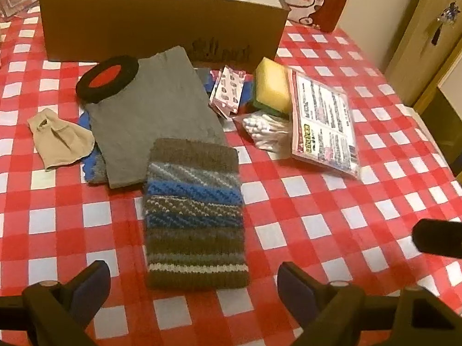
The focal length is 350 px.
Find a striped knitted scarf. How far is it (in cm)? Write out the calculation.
Location: (195, 213)
Edges: (189, 140), (198, 289)
Apparent size = √((198 - 189)² + (289 - 140)²) = 149 px
Real size ≈ 14.3 cm
Depth = focal length · real size / apparent size = 350 · 14.3 / 149 = 33.6 cm
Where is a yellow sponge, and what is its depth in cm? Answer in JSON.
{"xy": [272, 84], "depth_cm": 40.7}
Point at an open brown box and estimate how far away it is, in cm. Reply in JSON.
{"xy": [159, 24], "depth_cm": 43.5}
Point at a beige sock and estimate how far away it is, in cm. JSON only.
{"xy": [62, 135], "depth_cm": 35.7}
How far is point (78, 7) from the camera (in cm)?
40.5
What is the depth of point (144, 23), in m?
0.43
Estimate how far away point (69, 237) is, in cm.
31.4
